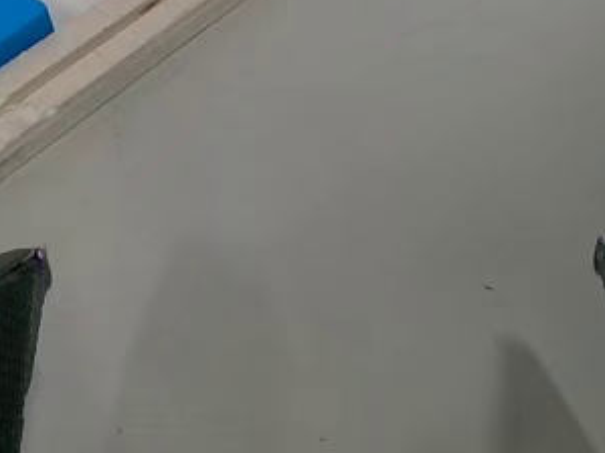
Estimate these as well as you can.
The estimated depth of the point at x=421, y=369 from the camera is 12.3 centimetres.
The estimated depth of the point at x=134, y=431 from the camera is 11.6 centimetres.
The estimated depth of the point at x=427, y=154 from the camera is 15.2 centimetres.
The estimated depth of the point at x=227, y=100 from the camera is 16.1 centimetres.
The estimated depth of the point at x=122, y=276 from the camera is 13.4 centimetres.
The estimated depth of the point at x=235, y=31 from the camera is 17.6 centimetres.
